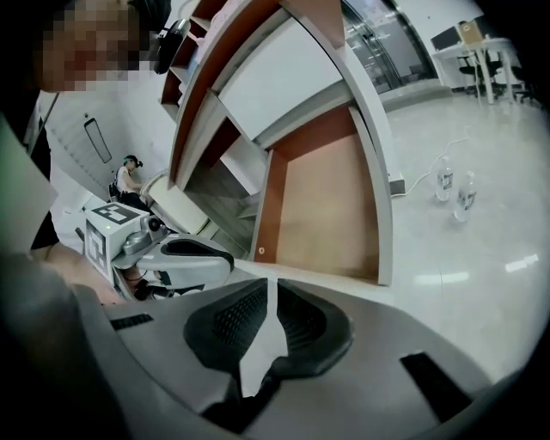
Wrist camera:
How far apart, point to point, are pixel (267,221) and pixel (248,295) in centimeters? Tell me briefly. Looks like 16.2 centimetres.
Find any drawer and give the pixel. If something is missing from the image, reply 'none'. (332,210)
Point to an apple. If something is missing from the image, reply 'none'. none
